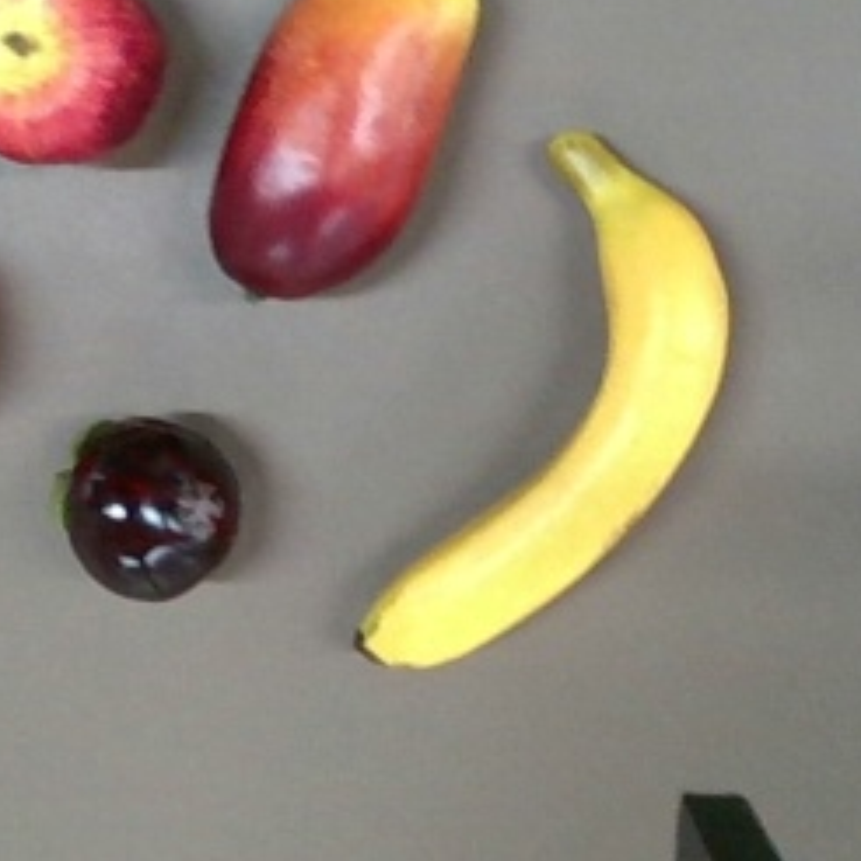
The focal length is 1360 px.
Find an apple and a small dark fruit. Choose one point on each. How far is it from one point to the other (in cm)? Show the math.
Apple: at (43, 40), depth ~ 41.7 cm
Small dark fruit: at (152, 491), depth ~ 44.2 cm
Difference across the image ~ 14.4 cm
Depth difference = 44.2 - 41.7 = 2.5 cm
Distance = sqrt(difference across the image**2 + depth difference**2) = sqrt(14.4**2 + 2.5**2) = 14.6 cm
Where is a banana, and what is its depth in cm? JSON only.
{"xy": [477, 582], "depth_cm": 44.6}
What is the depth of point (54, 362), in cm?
49.3
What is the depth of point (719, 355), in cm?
43.4
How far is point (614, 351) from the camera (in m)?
0.436
